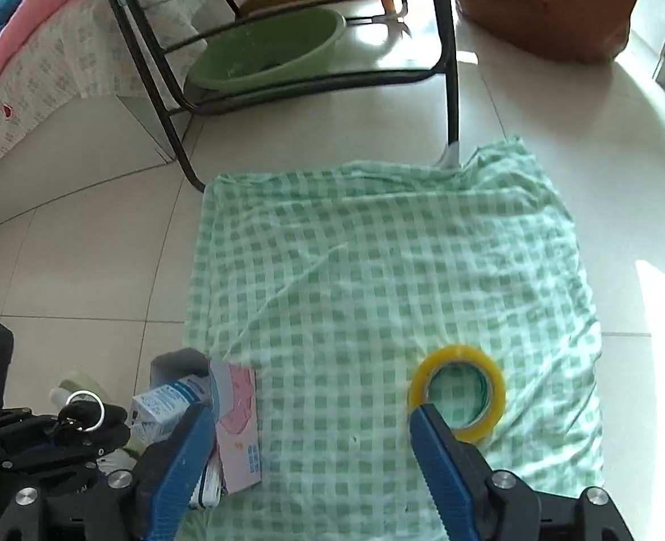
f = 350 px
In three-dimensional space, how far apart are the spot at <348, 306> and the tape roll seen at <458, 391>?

7.1 in

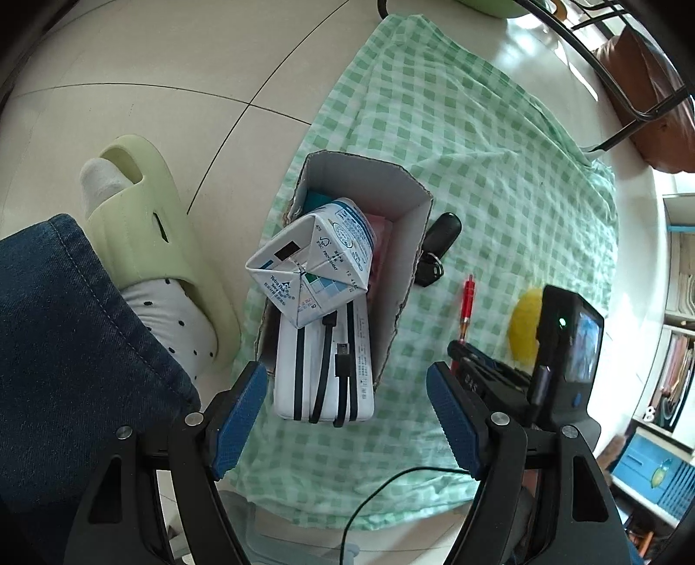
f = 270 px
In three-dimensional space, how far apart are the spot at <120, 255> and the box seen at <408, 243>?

8.7 in

